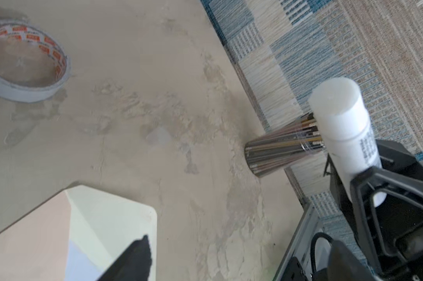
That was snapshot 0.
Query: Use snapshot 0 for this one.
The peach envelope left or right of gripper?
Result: left
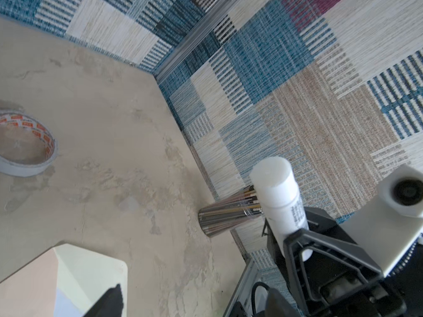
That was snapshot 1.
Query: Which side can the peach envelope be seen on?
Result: left
